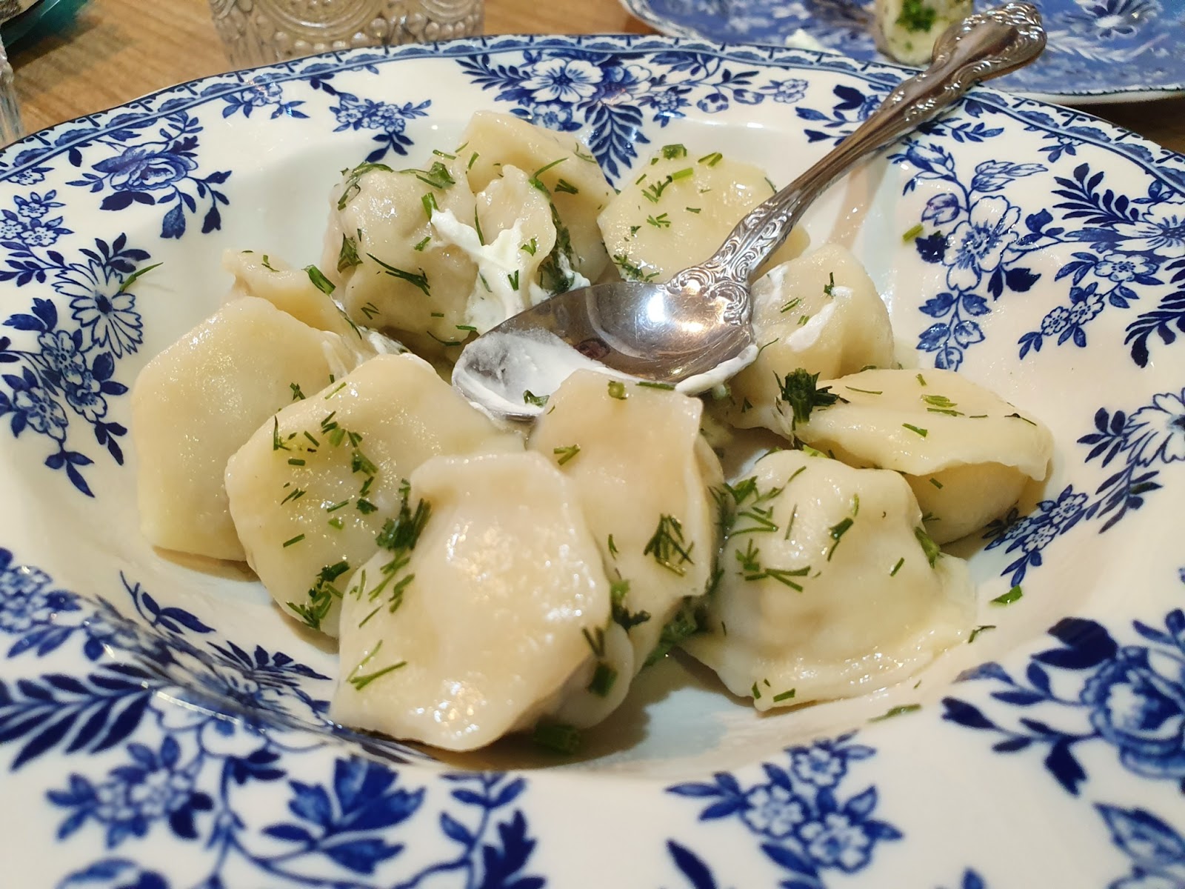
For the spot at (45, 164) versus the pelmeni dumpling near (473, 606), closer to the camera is the pelmeni dumpling near (473, 606).
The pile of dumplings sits 20.9 centimetres from the camera.
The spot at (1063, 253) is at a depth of 24.7 centimetres.
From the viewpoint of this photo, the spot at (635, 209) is 27.9 centimetres away.
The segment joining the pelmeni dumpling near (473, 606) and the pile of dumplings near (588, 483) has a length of 3.3 centimetres.
